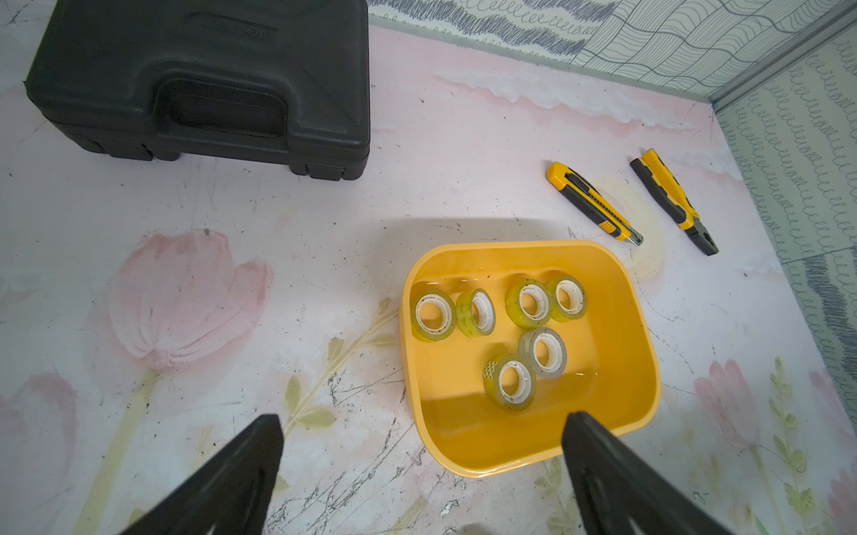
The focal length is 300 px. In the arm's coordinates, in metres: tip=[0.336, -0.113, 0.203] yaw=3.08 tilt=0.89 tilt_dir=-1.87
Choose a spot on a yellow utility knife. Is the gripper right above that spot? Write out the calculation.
Yellow utility knife: pixel (569, 183)
Spot straight below the gripper: (363, 406)
Offset right in the picture ~ 0.243 m
Offset up in the picture ~ 0.245 m
Picture right, in the arm's axes = (cos(yaw), sin(yaw)) = (cos(3.08), sin(3.08)) = (-0.998, 0.062)
Picture up, in the arm's axes = (-sin(yaw), cos(yaw)) = (-0.062, -0.998)
Move = offset right * picture right + offset up * picture up = 0.243 * (-0.998, 0.062) + 0.245 * (-0.062, -0.998) = (-0.258, -0.229) m
New position = tip + move = (0.336, -0.113) + (-0.258, -0.229) = (0.078, -0.342) m
Length of the move = sqrt((-0.258)**2 + (-0.229)**2) = 0.345 m
Lined up (within 0.02 m)? 0.345 >= 0.02, so no
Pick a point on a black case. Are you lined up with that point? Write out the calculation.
Black case: pixel (162, 79)
Spot straight below the gripper: (363, 406)
Offset right in the picture ~ -0.176 m
Offset up in the picture ~ 0.217 m
Picture right, in the arm's axes = (cos(yaw), sin(yaw)) = (cos(3.08), sin(3.08)) = (-0.998, 0.062)
Picture up, in the arm's axes = (-sin(yaw), cos(yaw)) = (-0.062, -0.998)
Move = offset right * picture right + offset up * picture up = -0.176 * (-0.998, 0.062) + 0.217 * (-0.062, -0.998) = (0.162, -0.227) m
New position = tip + move = (0.336, -0.113) + (0.162, -0.227) = (0.498, -0.340) m
Length of the move = sqrt(0.162**2 + (-0.227)**2) = 0.279 m
Lined up (within 0.02 m)? 0.279 >= 0.02, so no
